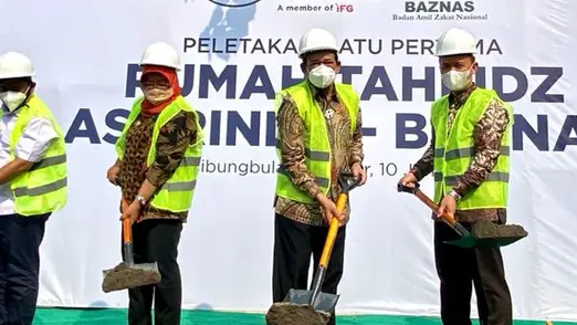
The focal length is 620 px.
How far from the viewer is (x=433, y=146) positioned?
119 inches

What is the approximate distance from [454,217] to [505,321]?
505mm

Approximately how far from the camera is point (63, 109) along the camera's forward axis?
4719mm

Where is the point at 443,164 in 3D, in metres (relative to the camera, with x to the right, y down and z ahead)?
(0.73, 0.01, 2.84)

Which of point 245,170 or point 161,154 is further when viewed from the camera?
point 245,170

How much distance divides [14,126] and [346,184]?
1672 mm

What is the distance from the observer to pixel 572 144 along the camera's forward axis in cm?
419

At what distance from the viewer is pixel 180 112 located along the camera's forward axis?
9.41 ft

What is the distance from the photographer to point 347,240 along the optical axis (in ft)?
14.2

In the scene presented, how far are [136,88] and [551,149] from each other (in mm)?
3040

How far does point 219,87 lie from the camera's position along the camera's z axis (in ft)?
15.2

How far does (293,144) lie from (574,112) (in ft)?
7.99

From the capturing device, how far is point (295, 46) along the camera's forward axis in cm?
464

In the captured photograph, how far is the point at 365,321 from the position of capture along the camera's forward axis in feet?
13.6

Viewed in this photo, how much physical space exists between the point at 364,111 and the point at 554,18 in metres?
1.52

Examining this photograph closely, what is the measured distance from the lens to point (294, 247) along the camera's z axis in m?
2.86

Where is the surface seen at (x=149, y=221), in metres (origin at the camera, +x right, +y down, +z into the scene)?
(-0.63, 0.27, 2.88)

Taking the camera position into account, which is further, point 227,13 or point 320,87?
point 227,13

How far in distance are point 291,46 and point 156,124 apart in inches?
77.5

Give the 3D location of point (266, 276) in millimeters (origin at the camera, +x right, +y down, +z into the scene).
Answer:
(-151, 812, 4385)

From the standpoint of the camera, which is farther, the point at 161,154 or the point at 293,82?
the point at 293,82
